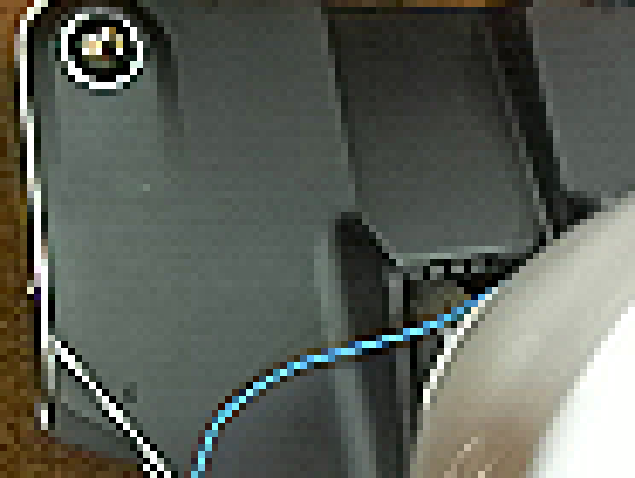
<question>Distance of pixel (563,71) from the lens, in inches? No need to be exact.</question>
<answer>Roughly 21 inches.</answer>
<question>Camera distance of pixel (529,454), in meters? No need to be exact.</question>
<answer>Its depth is about 0.12 meters.</answer>
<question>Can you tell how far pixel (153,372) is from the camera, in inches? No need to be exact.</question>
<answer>Its depth is about 15 inches.</answer>
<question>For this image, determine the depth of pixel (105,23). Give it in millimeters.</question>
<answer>Somewhere near 414 millimeters.</answer>
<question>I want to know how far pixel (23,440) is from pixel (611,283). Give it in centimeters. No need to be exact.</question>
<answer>Roughly 68 centimeters.</answer>
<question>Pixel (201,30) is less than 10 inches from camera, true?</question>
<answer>no</answer>
